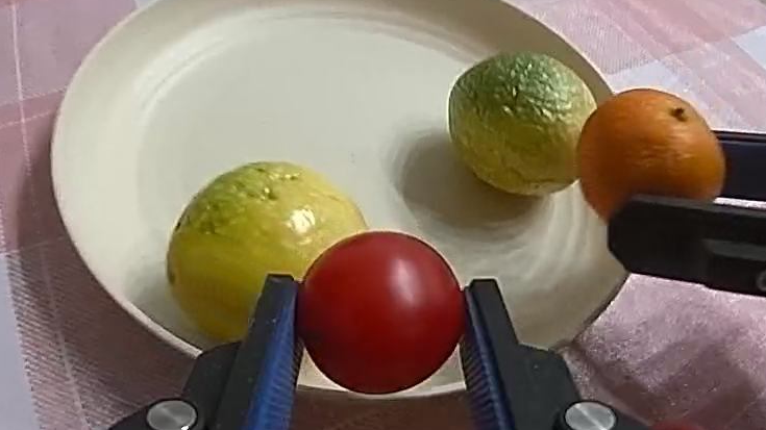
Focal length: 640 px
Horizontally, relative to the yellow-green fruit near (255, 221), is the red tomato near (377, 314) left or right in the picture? right
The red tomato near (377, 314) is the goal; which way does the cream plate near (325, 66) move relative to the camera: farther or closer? closer
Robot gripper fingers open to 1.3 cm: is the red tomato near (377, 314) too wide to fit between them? yes
